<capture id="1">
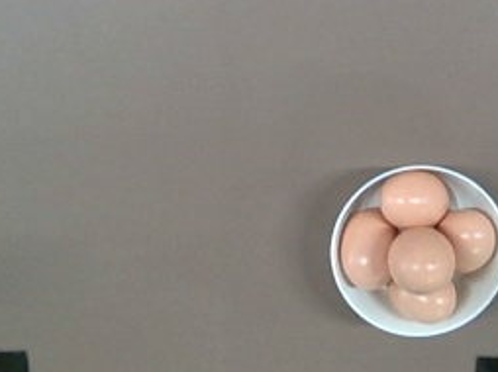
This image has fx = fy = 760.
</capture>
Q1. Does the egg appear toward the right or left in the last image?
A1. Right.

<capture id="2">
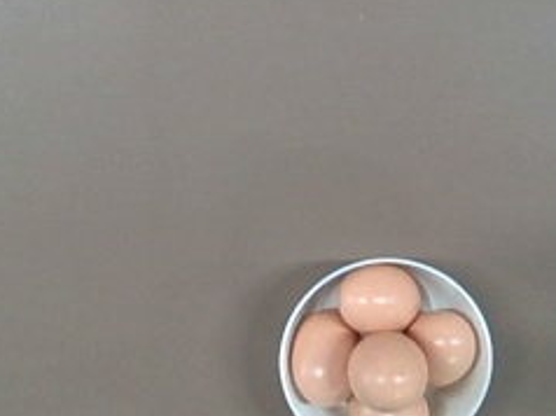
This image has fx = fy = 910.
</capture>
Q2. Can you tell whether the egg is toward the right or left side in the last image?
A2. Right.

